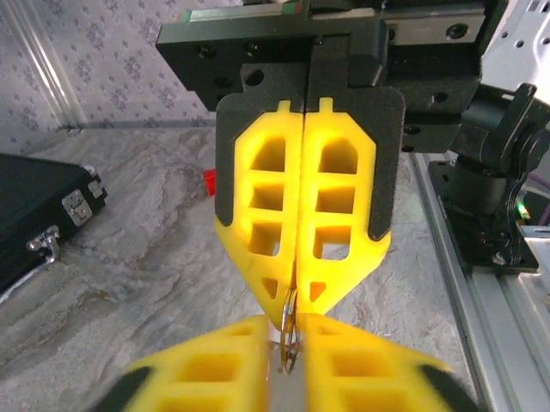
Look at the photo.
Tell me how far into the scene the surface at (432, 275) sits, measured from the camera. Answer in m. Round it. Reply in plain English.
The surface at (432, 275) appears at a camera distance of 0.34 meters.
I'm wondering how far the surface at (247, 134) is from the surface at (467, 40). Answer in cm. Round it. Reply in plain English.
The Euclidean distance from the surface at (467, 40) to the surface at (247, 134) measures 7 centimeters.
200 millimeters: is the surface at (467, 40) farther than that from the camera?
no
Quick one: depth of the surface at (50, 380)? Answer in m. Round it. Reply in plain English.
The estimated depth of the surface at (50, 380) from the camera is 0.28 meters.
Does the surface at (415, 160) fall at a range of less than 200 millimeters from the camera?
no
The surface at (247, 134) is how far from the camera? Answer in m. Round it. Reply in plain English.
The surface at (247, 134) appears at a camera distance of 0.10 meters.
